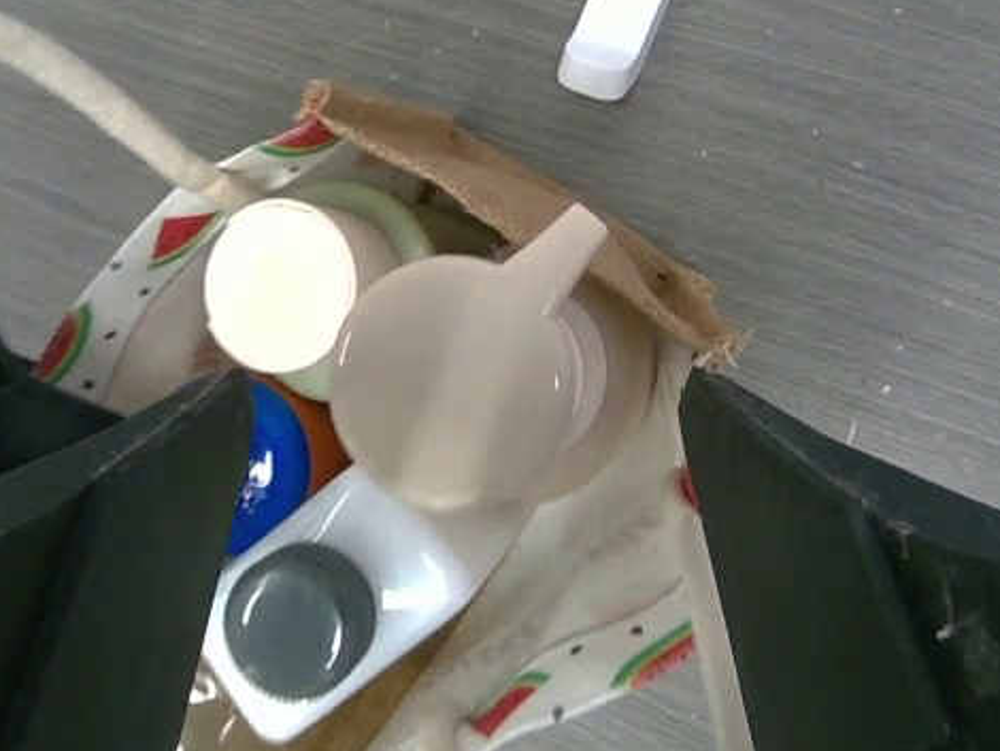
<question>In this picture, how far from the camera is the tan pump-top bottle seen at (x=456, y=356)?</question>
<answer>160 millimeters</answer>
